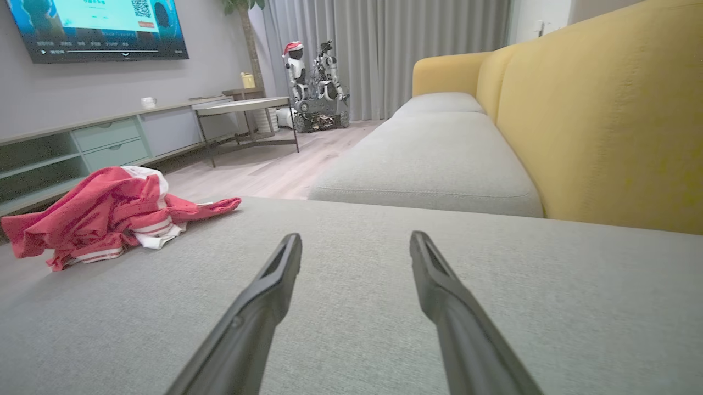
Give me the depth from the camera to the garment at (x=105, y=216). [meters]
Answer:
0.390 m
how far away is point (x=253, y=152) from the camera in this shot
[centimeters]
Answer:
262.6 cm
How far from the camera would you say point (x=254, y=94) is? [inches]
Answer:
119.1 in
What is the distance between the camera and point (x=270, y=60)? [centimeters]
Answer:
386.5 cm
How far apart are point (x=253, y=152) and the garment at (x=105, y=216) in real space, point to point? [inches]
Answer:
94.5 in
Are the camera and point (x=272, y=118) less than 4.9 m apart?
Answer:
Yes
